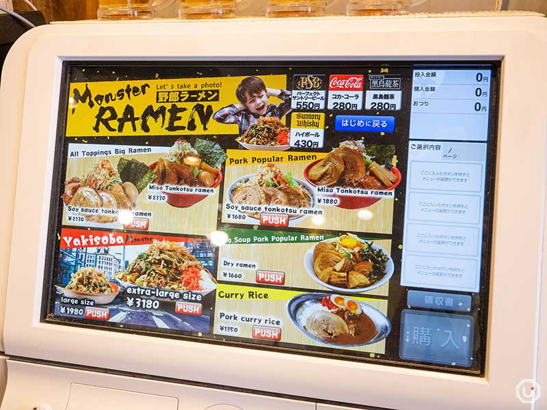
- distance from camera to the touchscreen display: 91.7 cm
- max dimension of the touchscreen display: 61.0 cm
